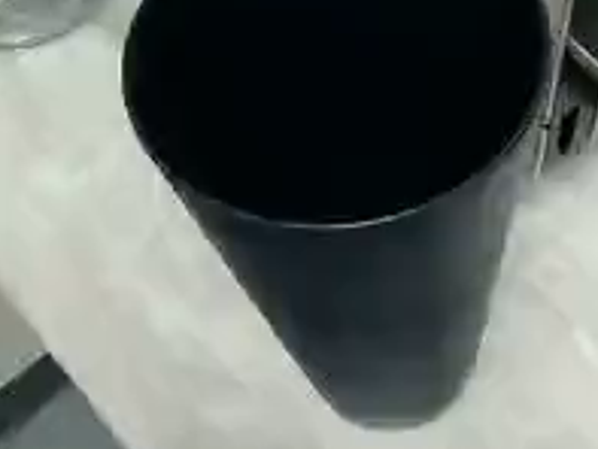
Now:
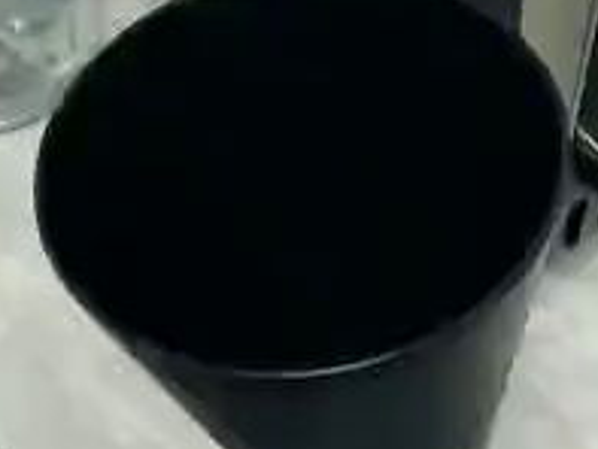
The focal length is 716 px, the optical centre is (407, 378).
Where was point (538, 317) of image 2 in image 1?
[535, 217]
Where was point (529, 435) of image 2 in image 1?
[524, 324]
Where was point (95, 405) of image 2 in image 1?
[134, 298]
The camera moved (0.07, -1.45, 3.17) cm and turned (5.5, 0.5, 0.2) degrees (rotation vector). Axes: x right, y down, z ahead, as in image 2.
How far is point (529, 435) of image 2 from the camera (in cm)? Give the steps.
In image 1: (524, 324)
Lens distortion: small
Without the rotation = (524, 324) rotated by (-5.5, -0.5, -0.2) degrees = (517, 392)
Parallax in y = 392 - 435 = -43 px
Pixels from centre = 392 - 378 = 14 px
Depth = (focal length * move down - pixels from centre * move ahead) / parallax = (716 * (-1.45) - 14 * 3.17) / (-43) = (-1038.2 - 44.38) / (-43) = -1082.58 / (-43) = 25.2 cm
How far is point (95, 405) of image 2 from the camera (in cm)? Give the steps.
In image 1: (134, 298)
Lens distortion: small
Without the rotation = (134, 298) rotated by (-5.5, -0.5, -0.2) degrees = (128, 368)
Parallax in y = 368 - 405 = -37 px
Pixels from centre = 368 - 378 = -10 px
Depth = (focal length * move down - pixels from centre * move ahead) / parallax = (716 * (-1.45) - (-10) * 3.17) / (-37) = (-1038.2 - (-31.7)) / (-37) = -1006.5 / (-37) = 27.2 cm
